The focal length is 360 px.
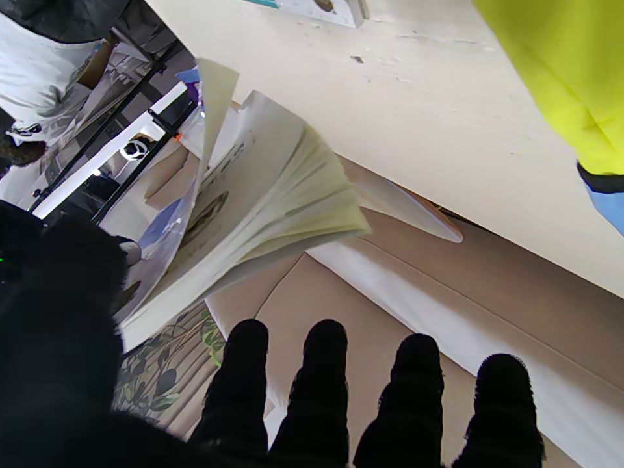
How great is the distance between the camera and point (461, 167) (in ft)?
1.240

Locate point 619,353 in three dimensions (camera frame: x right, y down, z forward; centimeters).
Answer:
(32.2, 12.5, 35.9)

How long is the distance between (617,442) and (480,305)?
18.0cm

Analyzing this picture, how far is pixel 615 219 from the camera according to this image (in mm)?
196

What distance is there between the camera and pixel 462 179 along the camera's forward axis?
397 millimetres

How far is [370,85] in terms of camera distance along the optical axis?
0.372 m

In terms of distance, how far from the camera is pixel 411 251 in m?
0.527

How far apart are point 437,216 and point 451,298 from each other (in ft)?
0.414

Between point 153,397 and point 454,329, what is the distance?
54.0 cm

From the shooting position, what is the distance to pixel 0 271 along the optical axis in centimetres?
20.6

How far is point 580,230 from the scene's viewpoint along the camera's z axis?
32.0 centimetres

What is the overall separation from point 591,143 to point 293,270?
19.76 inches

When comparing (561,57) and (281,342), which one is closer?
(561,57)

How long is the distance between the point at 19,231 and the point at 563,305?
509 mm

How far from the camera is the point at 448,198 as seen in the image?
461 millimetres

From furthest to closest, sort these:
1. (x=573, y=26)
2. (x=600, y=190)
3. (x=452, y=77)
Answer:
(x=452, y=77) → (x=600, y=190) → (x=573, y=26)

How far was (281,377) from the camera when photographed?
53.1 cm

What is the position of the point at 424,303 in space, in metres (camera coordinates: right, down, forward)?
(0.151, 0.094, 0.474)

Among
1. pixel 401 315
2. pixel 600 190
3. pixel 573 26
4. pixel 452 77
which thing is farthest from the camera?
pixel 401 315

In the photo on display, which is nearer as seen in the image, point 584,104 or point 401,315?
point 584,104

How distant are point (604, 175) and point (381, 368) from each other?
1.192ft

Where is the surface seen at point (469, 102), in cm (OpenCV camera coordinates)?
(12.7, -10.6, 28.4)

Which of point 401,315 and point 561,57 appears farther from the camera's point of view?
point 401,315
